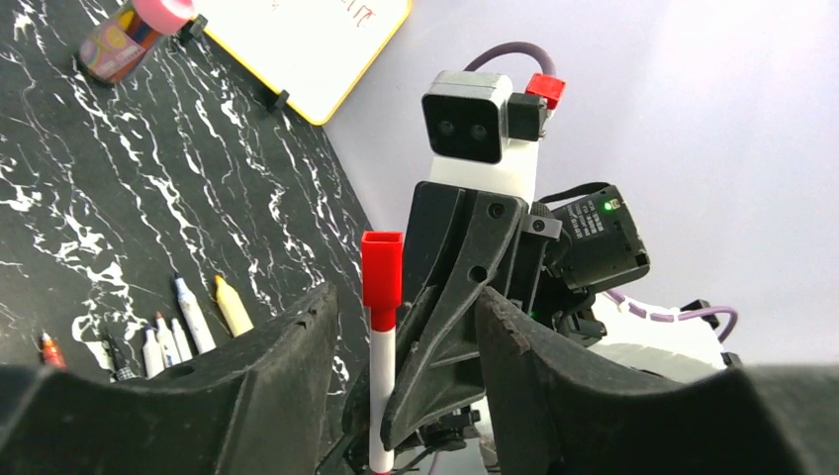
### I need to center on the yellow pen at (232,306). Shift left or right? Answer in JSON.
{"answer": "left"}

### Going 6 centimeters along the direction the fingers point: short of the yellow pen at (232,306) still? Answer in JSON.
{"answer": true}

